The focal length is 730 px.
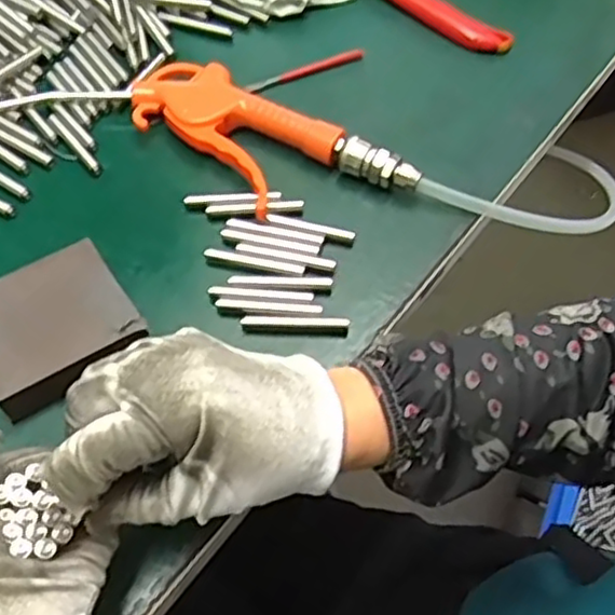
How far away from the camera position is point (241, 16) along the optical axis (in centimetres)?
54.2

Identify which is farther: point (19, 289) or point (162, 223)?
point (162, 223)

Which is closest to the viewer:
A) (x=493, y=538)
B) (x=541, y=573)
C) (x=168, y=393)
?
(x=168, y=393)

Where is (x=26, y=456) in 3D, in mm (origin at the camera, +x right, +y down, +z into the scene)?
(-123, 65, 316)

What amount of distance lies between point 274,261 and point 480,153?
165mm

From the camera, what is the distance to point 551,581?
1.562 feet

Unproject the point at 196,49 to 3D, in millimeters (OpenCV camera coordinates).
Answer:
(-81, -190, 537)

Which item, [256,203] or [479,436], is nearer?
[479,436]

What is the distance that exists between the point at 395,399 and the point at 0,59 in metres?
0.378

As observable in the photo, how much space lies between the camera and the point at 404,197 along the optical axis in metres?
0.454

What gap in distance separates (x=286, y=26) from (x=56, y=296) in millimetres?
288

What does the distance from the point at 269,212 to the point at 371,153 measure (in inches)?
2.88

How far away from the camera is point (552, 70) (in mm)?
540

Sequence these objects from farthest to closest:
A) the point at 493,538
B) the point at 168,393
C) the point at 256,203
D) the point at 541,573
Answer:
the point at 493,538 → the point at 541,573 → the point at 256,203 → the point at 168,393

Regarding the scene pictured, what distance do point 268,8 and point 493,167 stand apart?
206 mm

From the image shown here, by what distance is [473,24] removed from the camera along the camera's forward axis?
1.741 ft

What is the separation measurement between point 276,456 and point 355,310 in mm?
141

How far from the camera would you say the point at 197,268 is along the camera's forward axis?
1.388 ft

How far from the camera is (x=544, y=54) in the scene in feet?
1.791

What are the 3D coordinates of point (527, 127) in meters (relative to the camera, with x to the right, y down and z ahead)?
(0.148, -0.121, 0.498)

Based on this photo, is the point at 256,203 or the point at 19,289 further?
the point at 256,203

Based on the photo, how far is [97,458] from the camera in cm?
26.2

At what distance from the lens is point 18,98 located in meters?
0.487
